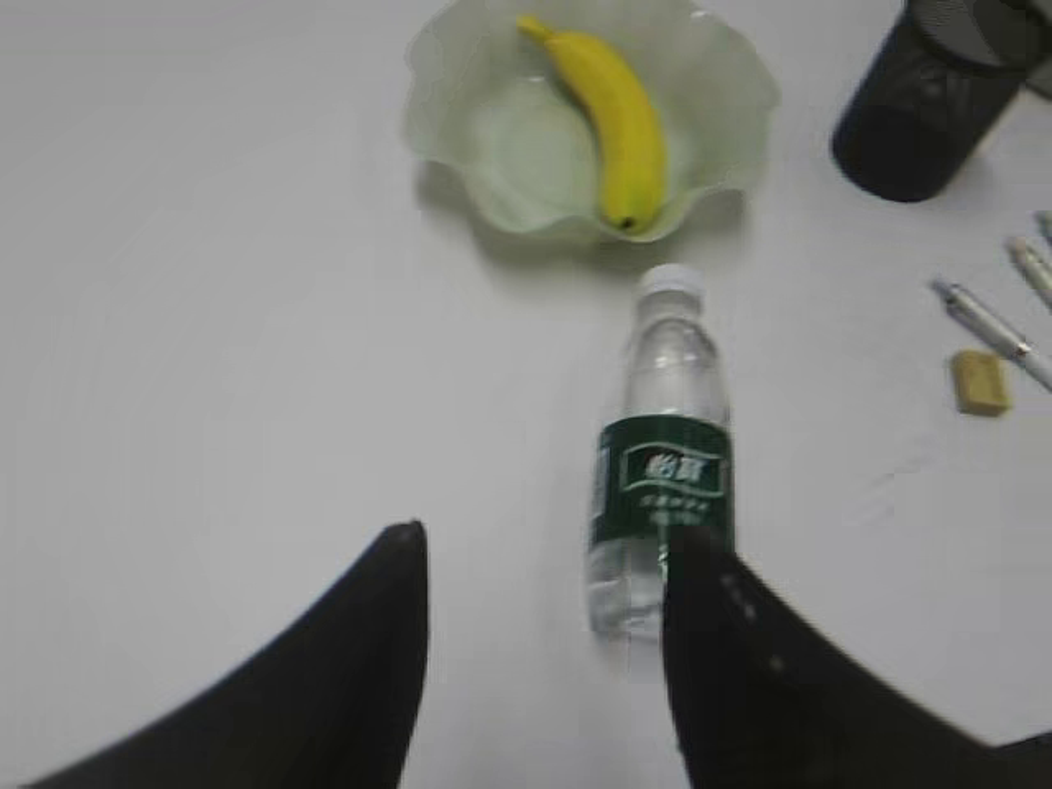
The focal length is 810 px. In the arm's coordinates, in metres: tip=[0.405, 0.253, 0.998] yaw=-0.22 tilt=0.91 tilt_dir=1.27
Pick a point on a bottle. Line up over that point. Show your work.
Bottle: pixel (663, 467)
Going straight down, the gripper lands at: (470, 749)
Gap right in the image ~ 0.069 m
Gap up in the image ~ 0.097 m
Image right, in the arm's axes = (cos(yaw), sin(yaw)) = (cos(-0.22), sin(-0.22)) = (0.976, -0.218)
Image up, in the arm's axes = (-sin(yaw), cos(yaw)) = (0.218, 0.976)
Move = gap right * image right + gap up * image up = 0.069 * (0.976, -0.218) + 0.097 * (0.218, 0.976) = (0.088, 0.080) m
Target = tip + move = (0.405, 0.253) + (0.088, 0.080) = (0.493, 0.333) m
Distance to move = sqrt(0.088**2 + 0.080**2) = 0.119 m
Lined up to begin with (within 0.02 m)? 0.119 >= 0.02, so no
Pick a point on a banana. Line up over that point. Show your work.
Banana: pixel (604, 83)
Going straight down, the gripper lands at: (470, 749)
Gap right in the image ~ 0.061 m
Gap up in the image ~ 0.354 m
Image right, in the arm's axes = (cos(yaw), sin(yaw)) = (cos(-0.22), sin(-0.22)) = (0.976, -0.218)
Image up, in the arm's axes = (-sin(yaw), cos(yaw)) = (0.218, 0.976)
Move = gap right * image right + gap up * image up = 0.061 * (0.976, -0.218) + 0.354 * (0.218, 0.976) = (0.137, 0.332) m
Target = tip + move = (0.405, 0.253) + (0.137, 0.332) = (0.542, 0.585) m
Distance to move = sqrt(0.137**2 + 0.332**2) = 0.359 m
Lined up to begin with (within 0.02 m)? 0.359 >= 0.02, so no
